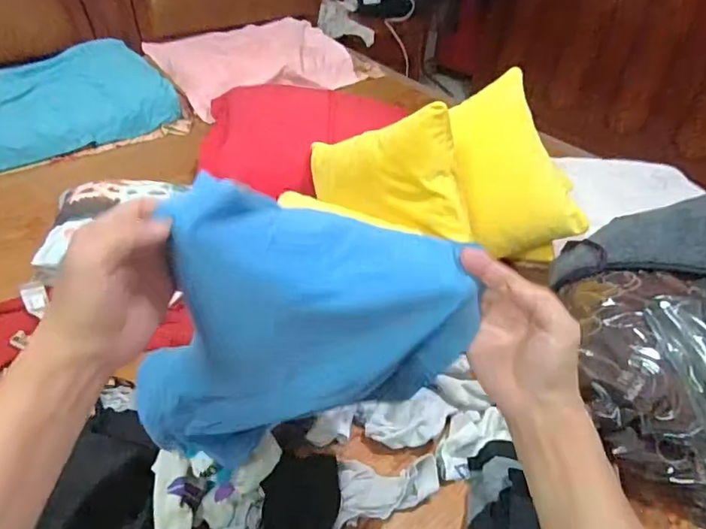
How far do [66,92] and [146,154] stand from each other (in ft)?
0.791

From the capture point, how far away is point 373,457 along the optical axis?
77.5 cm

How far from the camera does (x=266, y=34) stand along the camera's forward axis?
1792mm

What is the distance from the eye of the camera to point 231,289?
38.7cm

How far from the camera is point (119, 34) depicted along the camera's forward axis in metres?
1.654

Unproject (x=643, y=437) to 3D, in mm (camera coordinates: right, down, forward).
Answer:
(415, 247, 740)

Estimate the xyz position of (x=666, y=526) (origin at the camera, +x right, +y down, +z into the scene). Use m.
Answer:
(0.443, 0.371, 0.734)

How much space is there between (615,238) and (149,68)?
4.390 feet

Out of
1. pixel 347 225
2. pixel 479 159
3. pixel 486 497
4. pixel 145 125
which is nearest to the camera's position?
pixel 347 225

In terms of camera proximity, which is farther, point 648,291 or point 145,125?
point 145,125

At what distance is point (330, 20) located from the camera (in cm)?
212.8

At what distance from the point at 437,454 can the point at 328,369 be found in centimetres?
37.2

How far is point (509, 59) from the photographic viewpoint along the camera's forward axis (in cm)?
250.9

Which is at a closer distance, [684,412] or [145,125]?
[684,412]

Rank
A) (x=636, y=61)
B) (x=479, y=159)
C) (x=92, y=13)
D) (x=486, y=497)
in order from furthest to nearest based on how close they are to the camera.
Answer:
(x=636, y=61) > (x=92, y=13) > (x=479, y=159) > (x=486, y=497)

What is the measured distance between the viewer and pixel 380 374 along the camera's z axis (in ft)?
1.583

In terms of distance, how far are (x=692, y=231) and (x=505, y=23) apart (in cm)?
197.5

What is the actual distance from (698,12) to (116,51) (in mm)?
2033

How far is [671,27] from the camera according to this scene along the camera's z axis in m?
2.006

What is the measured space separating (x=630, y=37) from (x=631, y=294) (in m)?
1.777

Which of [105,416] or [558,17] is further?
[558,17]

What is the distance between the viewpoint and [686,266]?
0.810 m

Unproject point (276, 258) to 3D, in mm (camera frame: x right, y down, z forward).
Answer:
(-58, -4, 390)
